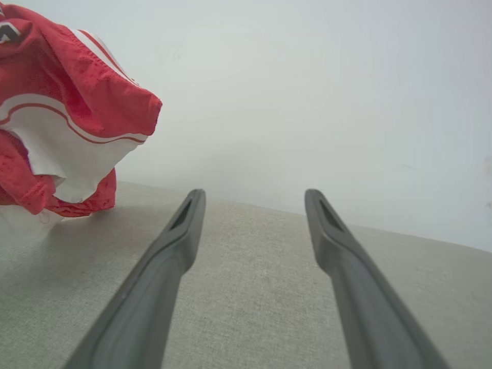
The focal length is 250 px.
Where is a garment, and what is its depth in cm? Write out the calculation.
Pixel: (48, 114)
Edges: (21, 206), (50, 21)
Span in the image = sqrt((50 - 21)^2 + (206 - 21)^2) = 187 px
Actual span: about 14.0 cm
Depth = focal length * actual span / span in the image = 250 * 14.0 / 187 = 18.7 cm
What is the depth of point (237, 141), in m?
0.625
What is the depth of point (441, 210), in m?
0.562
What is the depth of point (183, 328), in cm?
22.4
